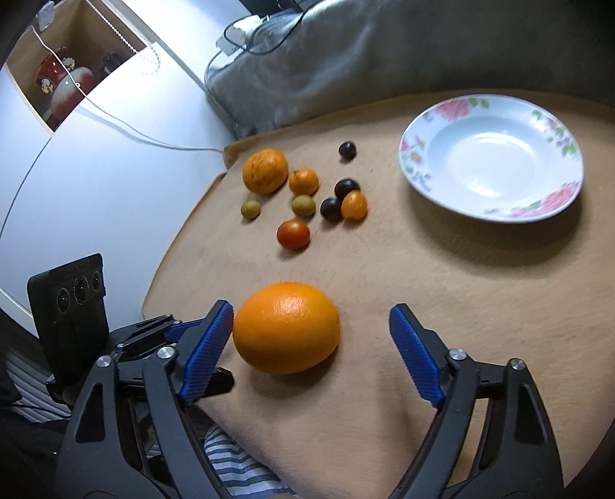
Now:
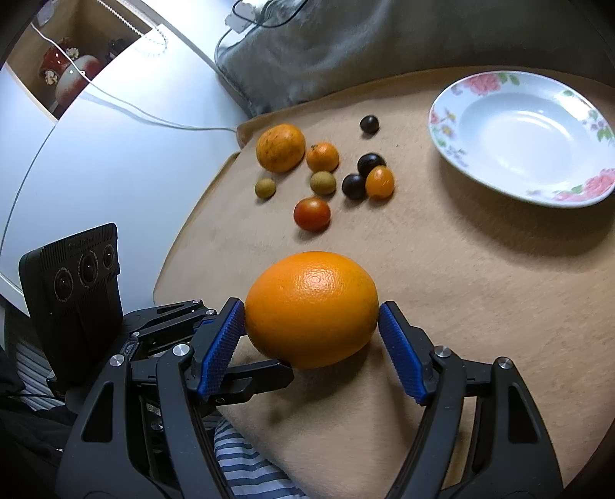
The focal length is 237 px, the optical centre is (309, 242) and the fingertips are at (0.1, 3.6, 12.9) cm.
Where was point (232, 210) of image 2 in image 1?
[219, 230]
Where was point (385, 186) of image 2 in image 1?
[358, 209]
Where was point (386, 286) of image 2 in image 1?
[358, 298]
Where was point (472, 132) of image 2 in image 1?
[439, 157]
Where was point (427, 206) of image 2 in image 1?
[395, 226]
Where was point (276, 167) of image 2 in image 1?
[260, 190]
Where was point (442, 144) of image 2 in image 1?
[409, 171]
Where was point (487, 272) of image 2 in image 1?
[447, 283]
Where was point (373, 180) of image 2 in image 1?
[347, 204]
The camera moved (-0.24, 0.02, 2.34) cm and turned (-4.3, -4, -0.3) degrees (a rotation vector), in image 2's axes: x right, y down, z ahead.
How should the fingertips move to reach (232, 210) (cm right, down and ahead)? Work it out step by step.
Same point in image 1: (219, 230)
Lens distortion: small
With the camera's turn undone = (219, 230) rotated by (4.3, 4, 0.3) degrees = (237, 212)
Shift in x = 237 - 232 = 5 px, too small to triangulate
Depth: about 34.9 cm
Right of the camera: about -11.8 cm
Down from the camera: about -4.9 cm
From the fingertips = (right, down, depth) - fingertips = (-11.8, -4.9, 34.9) - (0.1, 3.6, 12.9) = (-11.9, -8.5, 22.0) cm
Would closing now pinch that exact spot? no
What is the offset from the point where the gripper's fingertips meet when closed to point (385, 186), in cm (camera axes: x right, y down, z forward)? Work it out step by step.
Same point in image 1: (358, 209)
Lens distortion: small
With the camera's turn undone = (358, 209) rotated by (4.3, 4, 0.3) degrees = (377, 190)
Shift in x = 377 - 385 = -8 px, too small to triangulate
Depth: about 18.0 cm
Right of the camera: about 6.1 cm
Down from the camera: about -4.5 cm
From the fingertips = (right, down, depth) - fingertips = (6.1, -4.5, 18.0) - (0.1, 3.6, 12.9) = (6.0, -8.1, 5.1) cm
Would closing now pinch that exact spot? no
